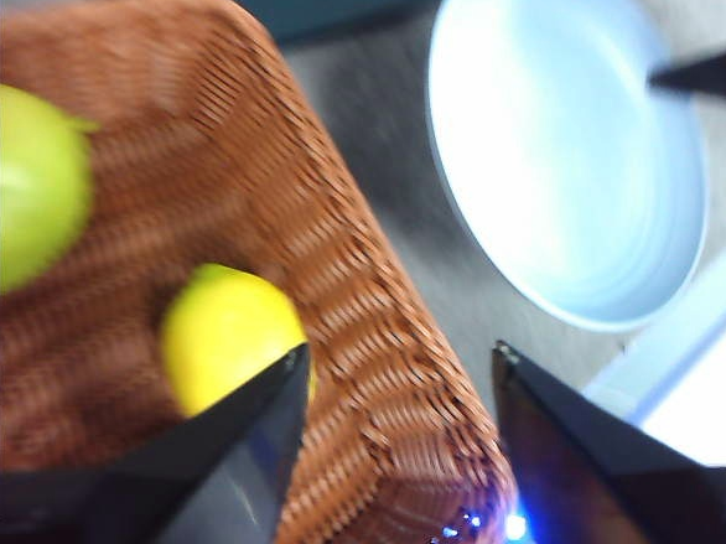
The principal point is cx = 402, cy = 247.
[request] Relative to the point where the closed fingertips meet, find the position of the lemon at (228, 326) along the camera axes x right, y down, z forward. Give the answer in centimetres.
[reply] (-6.9, 0.5, 9.2)
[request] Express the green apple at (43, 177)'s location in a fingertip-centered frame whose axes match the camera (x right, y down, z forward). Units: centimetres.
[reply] (-12.8, -5.2, 6.9)
